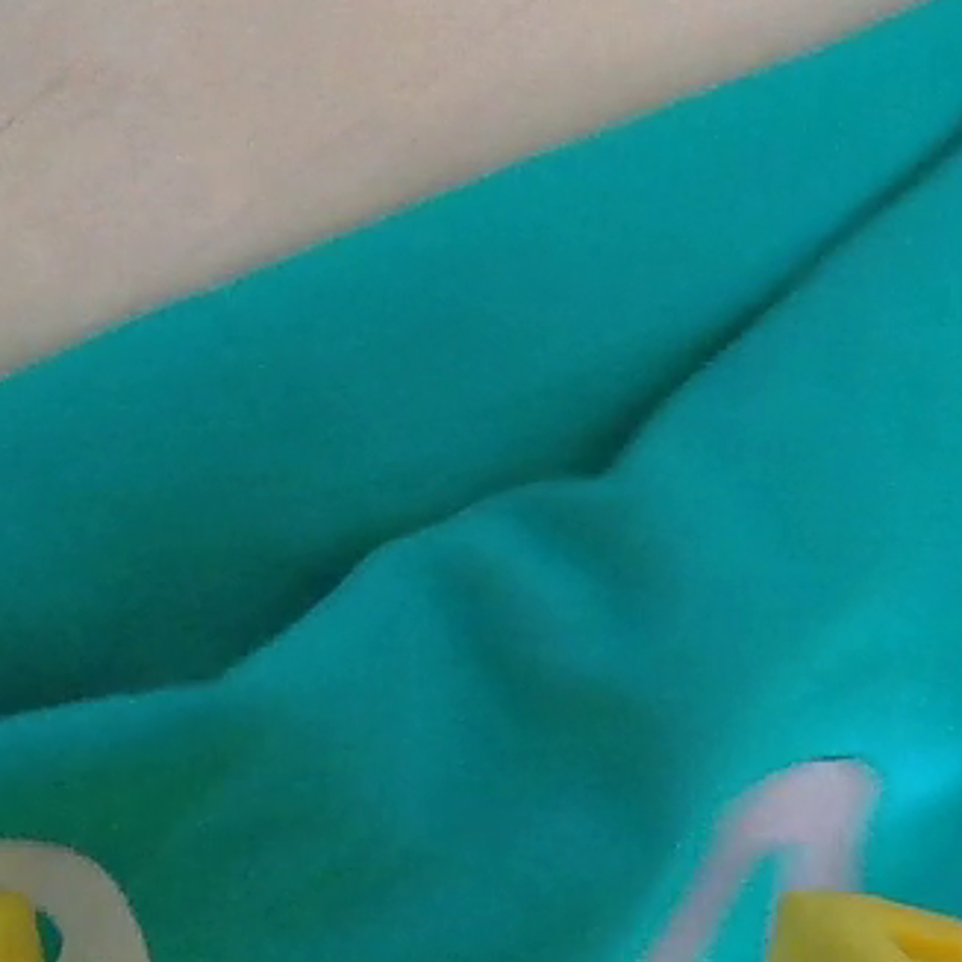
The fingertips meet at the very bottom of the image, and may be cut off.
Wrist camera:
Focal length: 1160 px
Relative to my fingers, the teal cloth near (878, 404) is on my right.
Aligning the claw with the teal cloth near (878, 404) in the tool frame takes 58 millimeters to the right and 23 millimeters up.
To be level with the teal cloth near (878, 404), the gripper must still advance 64 millimeters.
